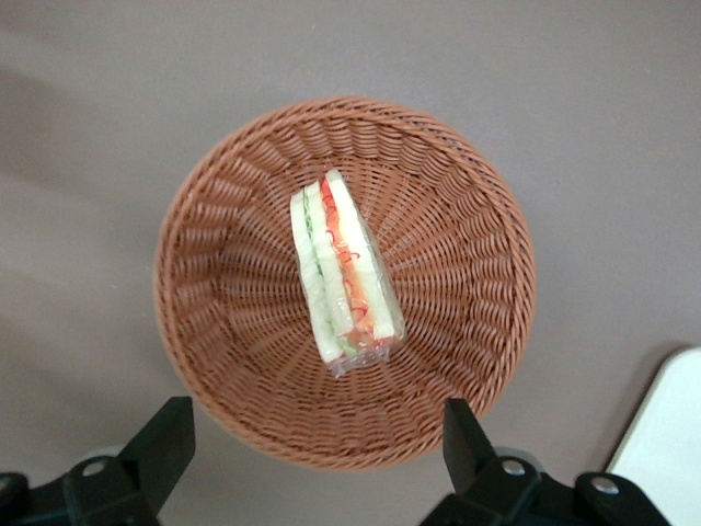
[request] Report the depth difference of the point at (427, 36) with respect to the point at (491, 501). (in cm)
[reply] 25.2 cm
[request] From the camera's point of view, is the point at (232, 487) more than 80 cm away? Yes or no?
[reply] No
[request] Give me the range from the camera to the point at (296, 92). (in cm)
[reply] 35.2 cm
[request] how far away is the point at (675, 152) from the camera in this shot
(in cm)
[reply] 35.7 cm
